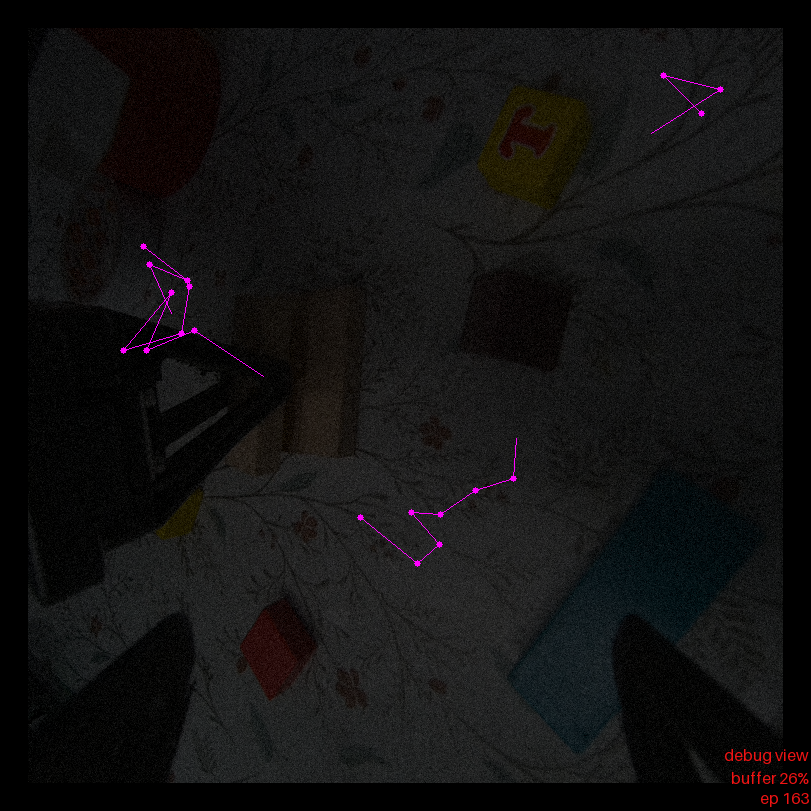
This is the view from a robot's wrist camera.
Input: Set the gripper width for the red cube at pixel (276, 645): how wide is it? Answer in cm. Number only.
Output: 3.4
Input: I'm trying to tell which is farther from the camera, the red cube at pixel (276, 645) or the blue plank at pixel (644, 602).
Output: red cube
